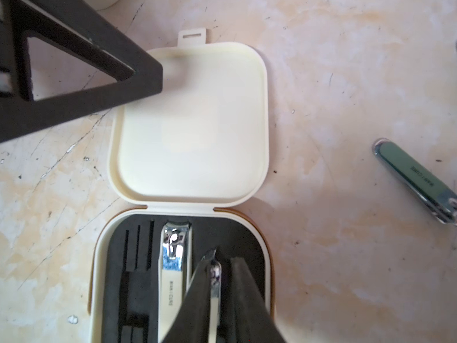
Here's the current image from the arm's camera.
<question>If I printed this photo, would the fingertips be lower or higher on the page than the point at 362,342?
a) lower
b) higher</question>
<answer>b</answer>
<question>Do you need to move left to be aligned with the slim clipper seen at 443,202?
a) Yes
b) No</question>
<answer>b</answer>
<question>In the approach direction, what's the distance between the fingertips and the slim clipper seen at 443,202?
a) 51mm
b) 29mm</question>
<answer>b</answer>
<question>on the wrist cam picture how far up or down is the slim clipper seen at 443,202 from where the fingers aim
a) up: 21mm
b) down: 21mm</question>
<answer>a</answer>
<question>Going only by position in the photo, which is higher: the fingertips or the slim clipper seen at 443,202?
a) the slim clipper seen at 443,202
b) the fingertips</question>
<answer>a</answer>
